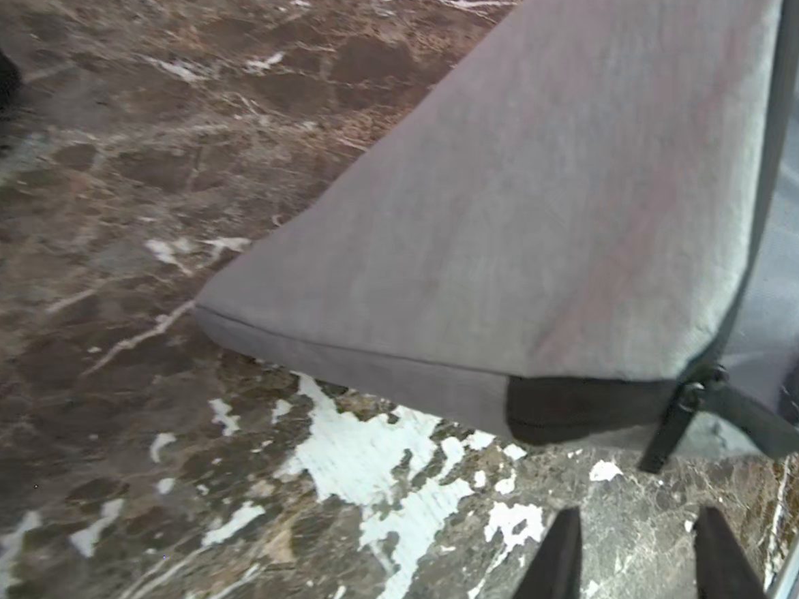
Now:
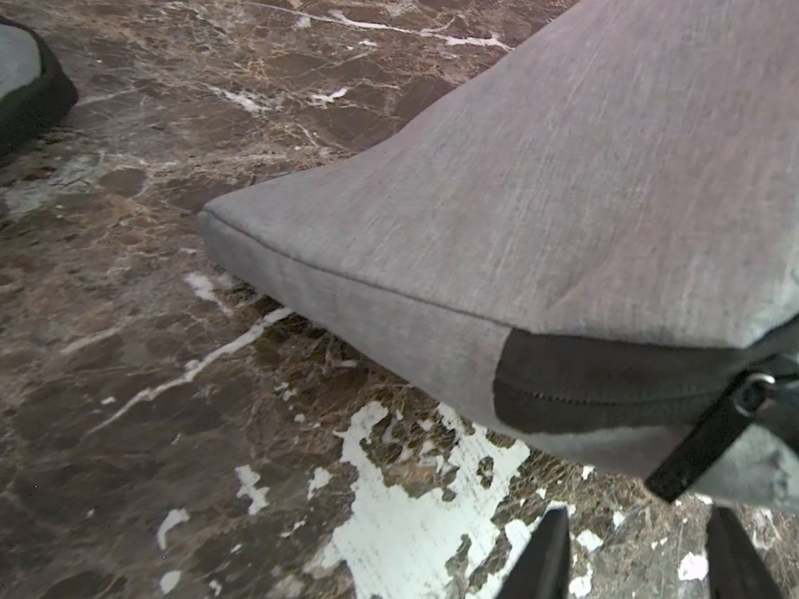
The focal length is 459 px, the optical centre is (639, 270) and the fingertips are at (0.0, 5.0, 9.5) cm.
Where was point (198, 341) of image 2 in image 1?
[165, 298]
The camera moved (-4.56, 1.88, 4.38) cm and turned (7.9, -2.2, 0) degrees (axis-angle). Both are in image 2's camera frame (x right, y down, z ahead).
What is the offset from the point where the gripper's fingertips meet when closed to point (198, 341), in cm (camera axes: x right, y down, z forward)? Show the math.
Same point in image 1: (165, 298)
Lens distortion: small, but non-square pixels can throw off triangulation
Depth: about 21.2 cm
Right of the camera: about -20.4 cm
Down from the camera: about 3.1 cm
Offset = (right, down, depth) - fingertips = (-20.4, 3.1, 21.2) - (0.0, 5.0, 9.5) = (-20.4, -1.9, 11.7) cm
Between the fingers? no
